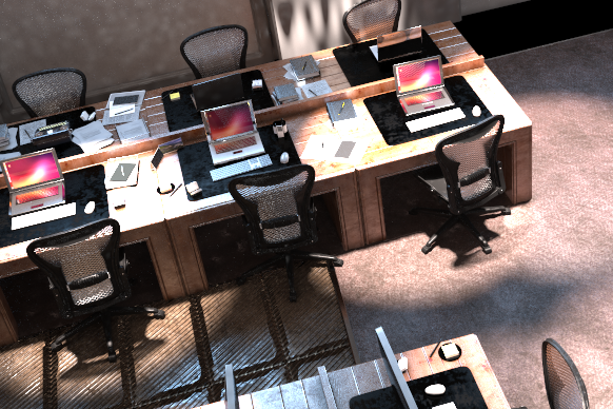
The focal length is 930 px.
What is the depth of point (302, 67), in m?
7.824
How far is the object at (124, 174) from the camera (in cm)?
686.4
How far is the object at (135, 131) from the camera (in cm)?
731.3
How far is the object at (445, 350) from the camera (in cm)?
520.5
